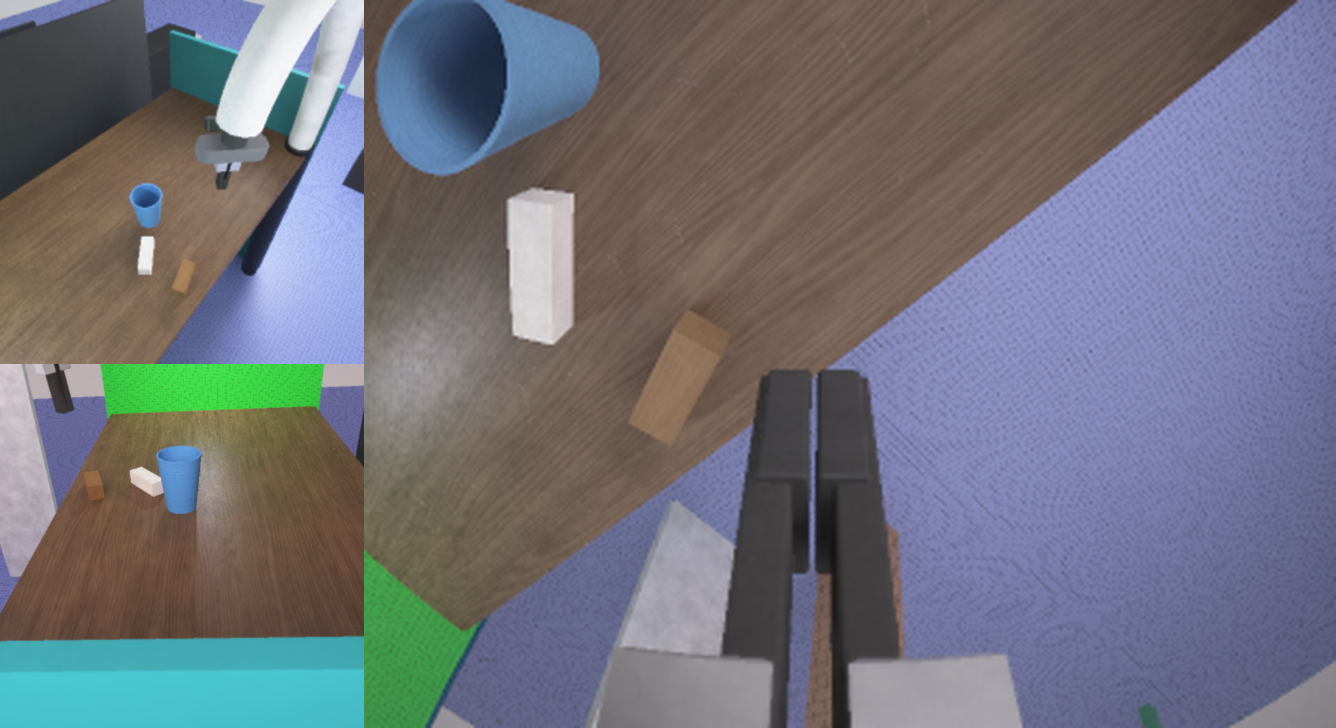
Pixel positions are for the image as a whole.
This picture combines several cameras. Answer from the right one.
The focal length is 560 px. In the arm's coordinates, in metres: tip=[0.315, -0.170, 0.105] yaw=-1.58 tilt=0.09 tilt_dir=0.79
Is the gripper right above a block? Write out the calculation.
Block: pixel (679, 376)
Spot straight below the gripper: (841, 199)
Error right in the picture ≈ -0.083 m
Error up in the picture ≈ -0.092 m
Picture right, in the arm's axes = (cos(yaw), sin(yaw)) = (cos(-1.58), sin(-1.58)) = (-0.009, -1.000)
Picture up, in the arm's axes = (-sin(yaw), cos(yaw)) = (1.000, -0.009)
Move = error right · picture right + error up · picture up = -0.083 · (-0.009, -1.000) + (-0.092) · (1.000, -0.009) = (-0.091, 0.084) m
Target = tip + move = (0.315, -0.170) + (-0.091, 0.084) = (0.224, -0.086) m
Distance to move = √((-0.091)² + 0.084²) = 0.124 m
Lined up (within 0.02 m)? 0.124 ≥ 0.02, so no
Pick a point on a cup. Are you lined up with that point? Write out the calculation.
Cup: pixel (466, 77)
Spot straight below the gripper: (841, 199)
Error right in the picture ≈ -0.181 m
Error up in the picture ≈ 0.074 m
Picture right, in the arm's axes = (cos(yaw), sin(yaw)) = (cos(-1.58), sin(-1.58)) = (-0.009, -1.000)
Picture up, in the arm's axes = (-sin(yaw), cos(yaw)) = (1.000, -0.009)
Move = error right · picture right + error up · picture up = -0.181 · (-0.009, -1.000) + 0.074 · (1.000, -0.009) = (0.076, 0.180) m
Target = tip + move = (0.315, -0.170) + (0.076, 0.180) = (0.391, 0.010) m
Distance to move = √(0.076² + 0.180²) = 0.195 m
Lined up (within 0.02 m)? 0.195 ≥ 0.02, so no
